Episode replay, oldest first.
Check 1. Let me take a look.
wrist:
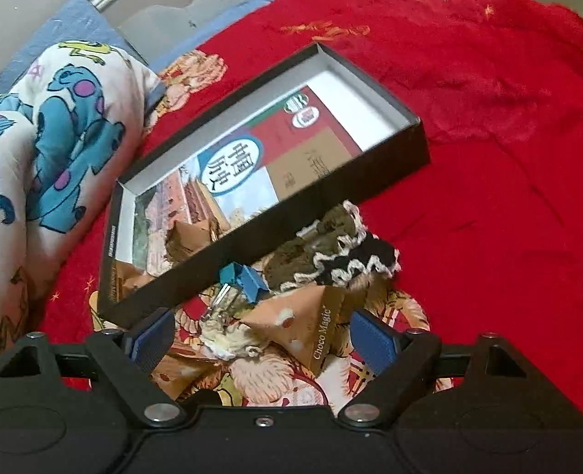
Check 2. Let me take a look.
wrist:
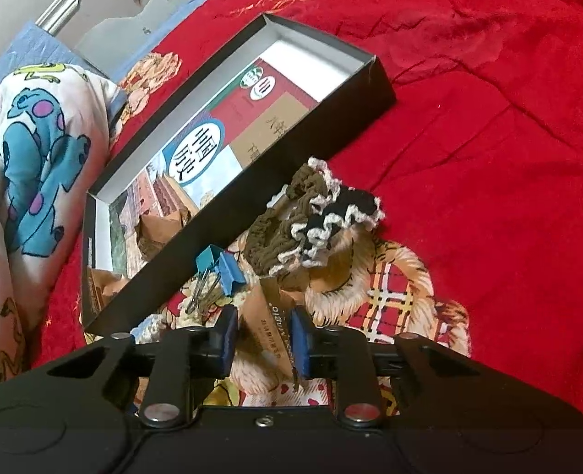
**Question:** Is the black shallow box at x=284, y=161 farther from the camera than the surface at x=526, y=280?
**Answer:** yes

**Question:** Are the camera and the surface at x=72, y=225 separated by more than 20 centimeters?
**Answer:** yes

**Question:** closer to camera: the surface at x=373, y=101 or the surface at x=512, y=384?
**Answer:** the surface at x=512, y=384

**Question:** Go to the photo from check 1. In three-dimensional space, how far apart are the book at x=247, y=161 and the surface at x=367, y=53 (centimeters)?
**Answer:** 19.7 centimeters

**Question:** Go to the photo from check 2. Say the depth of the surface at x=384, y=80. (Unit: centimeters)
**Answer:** 20.5 centimeters

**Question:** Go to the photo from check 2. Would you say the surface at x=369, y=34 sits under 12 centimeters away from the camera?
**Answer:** no

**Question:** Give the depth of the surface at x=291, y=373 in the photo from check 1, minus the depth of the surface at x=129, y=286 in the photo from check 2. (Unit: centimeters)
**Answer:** -3.3 centimeters

